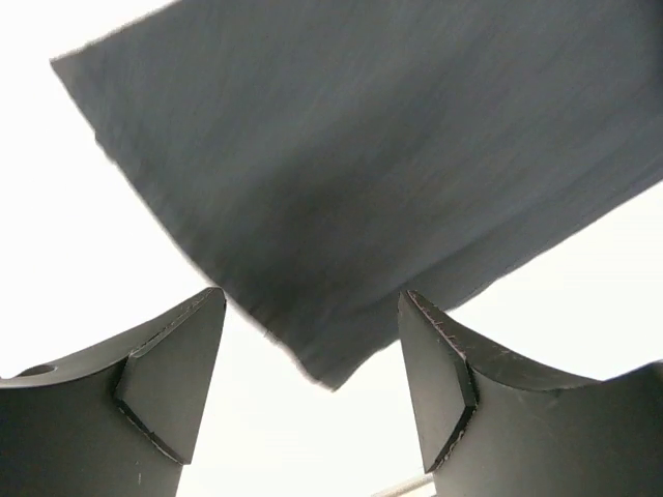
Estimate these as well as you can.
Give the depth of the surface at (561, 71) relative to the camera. roughly 0.203 metres
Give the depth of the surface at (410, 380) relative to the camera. roughly 0.128 metres
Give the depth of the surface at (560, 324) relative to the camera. roughly 0.292 metres
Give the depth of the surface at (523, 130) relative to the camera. roughly 0.213 metres
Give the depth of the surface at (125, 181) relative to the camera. roughly 0.231 metres
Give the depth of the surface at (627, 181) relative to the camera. roughly 0.237 metres
